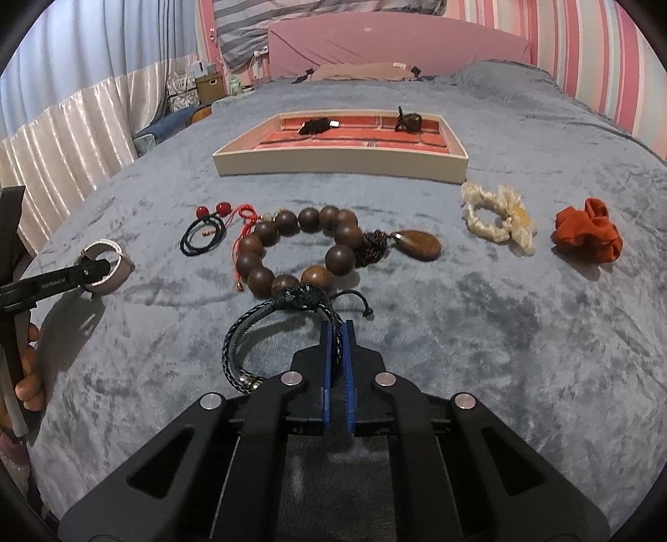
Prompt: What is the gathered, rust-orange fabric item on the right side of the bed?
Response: It is a scrunchie for tying hair.

Prompt: Give me the depth of the cream scrunchie at (x=496, y=217). (in centimeters) Round it. Return JSON.
Response: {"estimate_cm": 22}

Prompt: Looking at this photo, is the spot at (x=115, y=271) farther from the camera than point (x=256, y=133)? Return JSON.
Response: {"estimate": false}

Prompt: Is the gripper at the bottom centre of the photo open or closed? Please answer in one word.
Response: Closed

Prompt: Please identify which of point (x=289, y=477) and the cream tray at (x=334, y=167) is nearest the camera. Return JSON.
Response: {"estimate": "point (x=289, y=477)"}

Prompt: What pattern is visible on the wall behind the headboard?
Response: The wall has a pattern of vertical stripes.

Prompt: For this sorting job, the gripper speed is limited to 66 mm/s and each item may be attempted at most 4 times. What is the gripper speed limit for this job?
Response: The gripper speed is limited to 66 mm/s.

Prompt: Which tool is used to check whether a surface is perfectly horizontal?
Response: A spirit level

